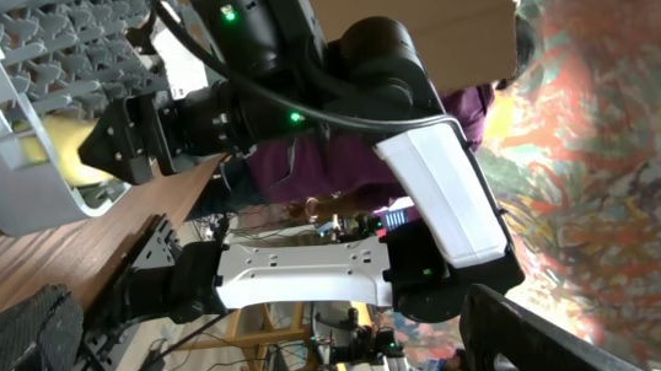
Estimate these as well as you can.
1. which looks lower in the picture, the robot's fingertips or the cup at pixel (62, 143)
the robot's fingertips
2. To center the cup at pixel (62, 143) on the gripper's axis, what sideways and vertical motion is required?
left 204 mm, then down 80 mm
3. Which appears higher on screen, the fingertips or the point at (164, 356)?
the fingertips
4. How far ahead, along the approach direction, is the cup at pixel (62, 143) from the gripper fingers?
283 mm
